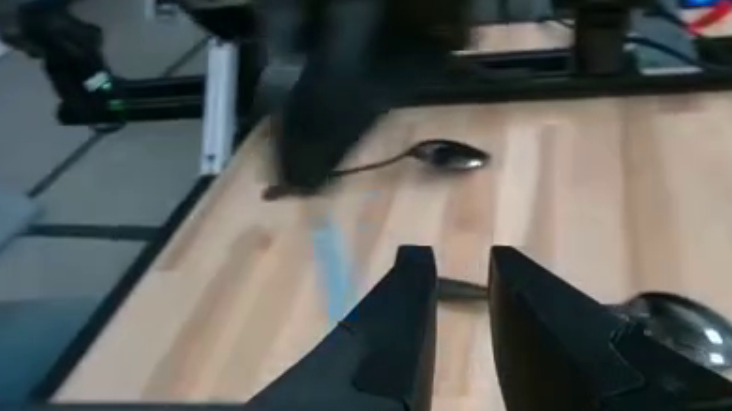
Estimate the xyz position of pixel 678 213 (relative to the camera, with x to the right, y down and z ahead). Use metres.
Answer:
(0.224, 0.006, 0.420)

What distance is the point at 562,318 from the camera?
75 millimetres

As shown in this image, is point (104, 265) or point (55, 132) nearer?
point (104, 265)

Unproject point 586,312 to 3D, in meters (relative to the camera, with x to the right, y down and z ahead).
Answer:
(0.028, 0.014, 0.076)

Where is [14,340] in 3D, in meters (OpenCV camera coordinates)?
(-0.352, 0.135, 0.648)

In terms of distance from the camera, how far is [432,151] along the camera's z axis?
0.532 m

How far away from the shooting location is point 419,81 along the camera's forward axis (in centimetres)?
19.7

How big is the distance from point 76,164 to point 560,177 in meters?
2.456

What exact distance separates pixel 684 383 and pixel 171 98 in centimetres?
73.9

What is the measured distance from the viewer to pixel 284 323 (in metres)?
0.430

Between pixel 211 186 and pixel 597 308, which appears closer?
pixel 597 308

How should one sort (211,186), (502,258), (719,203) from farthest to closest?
(211,186) → (719,203) → (502,258)

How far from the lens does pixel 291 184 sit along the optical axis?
17.9 cm

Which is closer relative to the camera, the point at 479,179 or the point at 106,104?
the point at 479,179

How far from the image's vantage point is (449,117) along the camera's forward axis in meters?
0.596

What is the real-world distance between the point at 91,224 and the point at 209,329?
190.7 cm

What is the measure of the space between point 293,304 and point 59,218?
2.064 m

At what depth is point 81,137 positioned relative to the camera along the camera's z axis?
271.9 centimetres

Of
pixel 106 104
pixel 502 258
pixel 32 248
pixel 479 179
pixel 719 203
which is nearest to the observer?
pixel 502 258

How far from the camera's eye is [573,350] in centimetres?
6.7

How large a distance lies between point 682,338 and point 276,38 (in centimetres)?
27.7

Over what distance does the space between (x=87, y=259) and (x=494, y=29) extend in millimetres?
1674

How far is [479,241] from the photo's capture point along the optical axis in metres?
0.447
